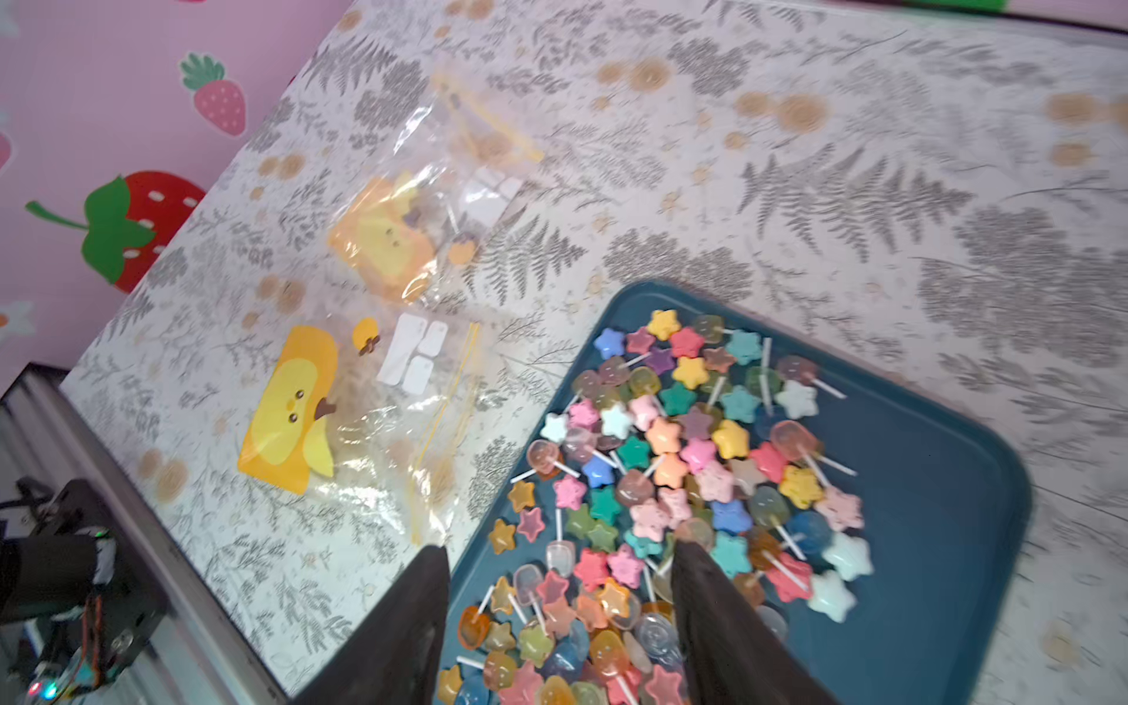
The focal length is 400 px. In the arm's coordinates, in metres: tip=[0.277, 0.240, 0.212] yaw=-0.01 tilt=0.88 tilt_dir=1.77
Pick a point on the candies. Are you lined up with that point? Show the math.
Candies: at (671, 463)
Going straight down, the gripper lands at: (624, 539)
Error right in the picture: about 0.034 m
Error up in the picture: about 0.044 m
Picture right, in the arm's axes = (cos(yaw), sin(yaw)) = (cos(-0.01), sin(-0.01)) = (1.000, -0.010)
Picture up, in the arm's axes = (-sin(yaw), cos(yaw)) = (0.010, 1.000)
Move = error right * picture right + error up * picture up = 0.034 * (1.000, -0.010) + 0.044 * (0.010, 1.000) = (0.034, 0.044) m
Target = tip + move = (0.277, 0.240) + (0.034, 0.044) = (0.311, 0.284) m
Distance to move = sqrt(0.034^2 + 0.044^2) = 0.056 m
Lined up (within 0.02 m)? 0.056 >= 0.02, so no
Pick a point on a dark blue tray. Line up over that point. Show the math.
Dark blue tray: at (946, 549)
Going straight down, the gripper lands at: (624, 539)
Error right in the picture: about 0.184 m
Error up in the picture: about -0.001 m
Picture right, in the arm's axes = (cos(yaw), sin(yaw)) = (cos(-0.01), sin(-0.01)) = (1.000, -0.010)
Picture up, in the arm's axes = (-sin(yaw), cos(yaw)) = (0.010, 1.000)
Move = error right * picture right + error up * picture up = 0.184 * (1.000, -0.010) + (-0.001) * (0.010, 1.000) = (0.184, -0.003) m
Target = tip + move = (0.277, 0.240) + (0.184, -0.003) = (0.461, 0.237) m
Distance to move = sqrt(0.184^2 + (-0.003)^2) = 0.184 m
Lined up to begin with (within 0.02 m)? 0.184 >= 0.02, so no
